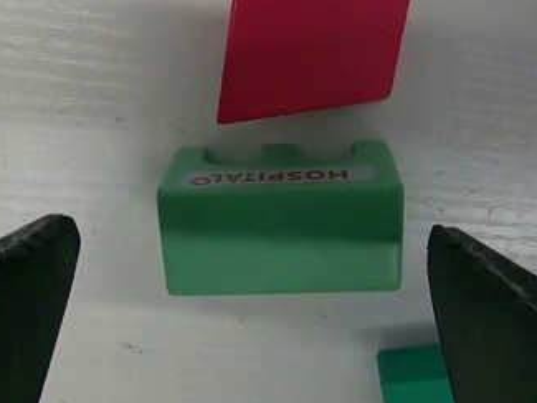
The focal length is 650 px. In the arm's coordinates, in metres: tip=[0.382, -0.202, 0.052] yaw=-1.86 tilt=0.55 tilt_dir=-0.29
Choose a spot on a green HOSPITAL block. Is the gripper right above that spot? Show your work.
Green HOSPITAL block: at (278, 218)
Going straight down, the gripper lands at: (249, 224)
Offset right in the picture ≈ 0.007 m
Offset up in the picture ≈ 0.002 m
Picture right, in the arm's axes = (cos(yaw), sin(yaw)) = (cos(-1.86), sin(-1.86)) = (-0.285, -0.958)
Picture up, in the arm's axes = (-sin(yaw), cos(yaw)) = (0.958, -0.285)
Move = offset right × picture right + offset up × picture up = 0.007 × (-0.285, -0.958) + 0.002 × (0.958, -0.285) = (0.000, -0.007) m
New position = tip + move = (0.382, -0.202) + (0.000, -0.007) = (0.382, -0.209) m
Distance to move = √(0.000² + (-0.007)²) = 0.007 m
Lined up (within 0.02 m)? 0.007 < 0.02, so yes
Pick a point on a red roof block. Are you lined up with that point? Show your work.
Red roof block: at (313, 42)
Going straight down, the gripper lands at: (249, 224)
Offset right in the picture ≈ 0.013 m
Offset up in the picture ≈ 0.043 m
Picture right, in the arm's axes = (cos(yaw), sin(yaw)) = (cos(-1.86), sin(-1.86)) = (-0.285, -0.958)
Picture up, in the arm's axes = (-sin(yaw), cos(yaw)) = (0.958, -0.285)
Move = offset right × picture right + offset up × picture up = 0.013 × (-0.285, -0.958) + 0.043 × (0.958, -0.285) = (0.037, -0.025) m
New position = tip + move = (0.382, -0.202) + (0.037, -0.025) = (0.419, -0.227) m
Distance to move = √(0.037² + (-0.025)²) = 0.045 m
Lined up (within 0.02 m)? 0.045 ≥ 0.02, so no
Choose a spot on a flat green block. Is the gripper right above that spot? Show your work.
Flat green block: at (418, 400)
Going straight down, the gripper lands at: (249, 224)
Offset right in the picture ≈ 0.048 m
Offset up in the picture ≈ -0.064 m
Picture right, in the arm's axes = (cos(yaw), sin(yaw)) = (cos(-1.86), sin(-1.86)) = (-0.285, -0.958)
Picture up, in the arm's axes = (-sin(yaw), cos(yaw)) = (0.958, -0.285)
Move = offset right × picture right + offset up × picture up = 0.048 × (-0.285, -0.958) + (-0.064) × (0.958, -0.285) = (-0.075, -0.028) m
New position = tip + move = (0.382, -0.202) + (-0.075, -0.028) = (0.307, -0.230) m
Distance to move = √((-0.075)² + (-0.028)²) = 0.080 m
Lined up (within 0.02 m)? 0.080 ≥ 0.02, so no
